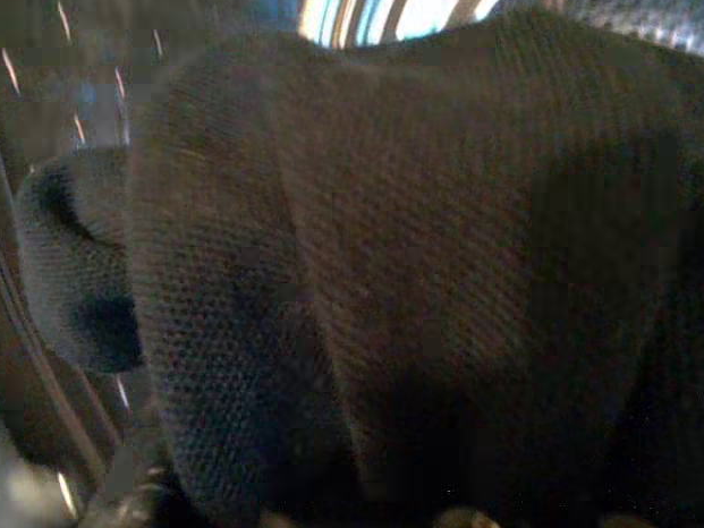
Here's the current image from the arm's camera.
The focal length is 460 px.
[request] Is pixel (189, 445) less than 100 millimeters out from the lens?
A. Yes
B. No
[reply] A
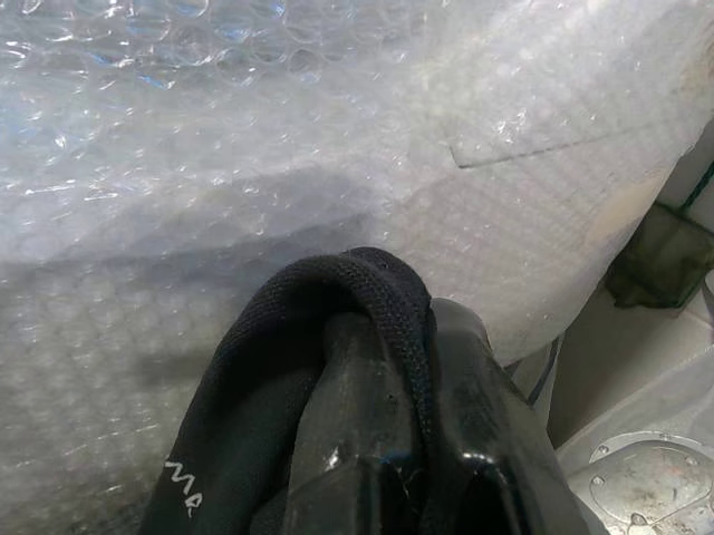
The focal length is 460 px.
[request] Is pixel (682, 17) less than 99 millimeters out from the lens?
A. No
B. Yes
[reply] A
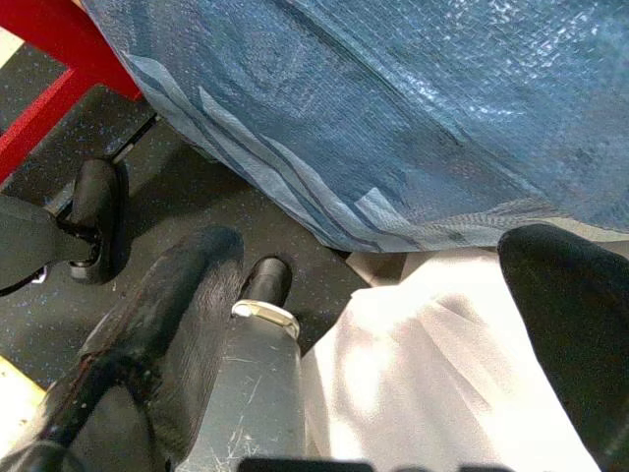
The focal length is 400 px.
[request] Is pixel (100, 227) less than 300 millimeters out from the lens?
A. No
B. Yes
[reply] A
